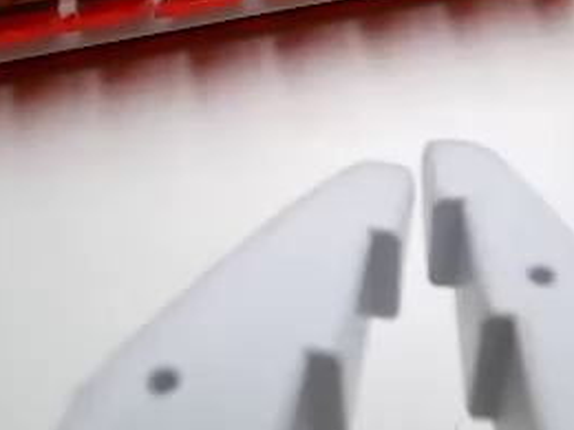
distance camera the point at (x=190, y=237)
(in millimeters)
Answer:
The camera is 251 mm from the point at (x=190, y=237).
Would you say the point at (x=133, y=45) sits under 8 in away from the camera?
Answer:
No.
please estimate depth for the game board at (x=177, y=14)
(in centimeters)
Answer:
23.9 cm.
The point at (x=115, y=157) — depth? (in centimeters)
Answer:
The camera is 26.1 cm from the point at (x=115, y=157).
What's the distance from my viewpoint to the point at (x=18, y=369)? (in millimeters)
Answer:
About 246 mm from the camera.
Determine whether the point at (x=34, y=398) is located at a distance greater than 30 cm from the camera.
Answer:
No.
